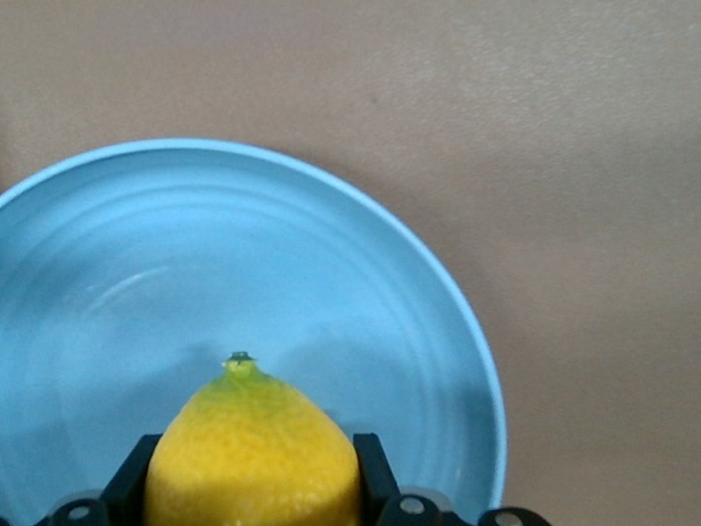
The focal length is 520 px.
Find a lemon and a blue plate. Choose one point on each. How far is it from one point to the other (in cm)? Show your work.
Lemon: at (254, 500), depth ≈ 11.5 cm
Blue plate: at (94, 296), depth ≈ 17.5 cm
Gap in the image plane ≈ 7.3 cm
Depth gap = 17.5 - 11.5 = 6.0 cm
Straight-line distance = √(gap in the image plane² + depth gap²) = √(7.3² + 6.0²) = 9.4 cm
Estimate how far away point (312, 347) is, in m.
0.173
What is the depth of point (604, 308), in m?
0.177
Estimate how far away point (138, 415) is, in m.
0.182
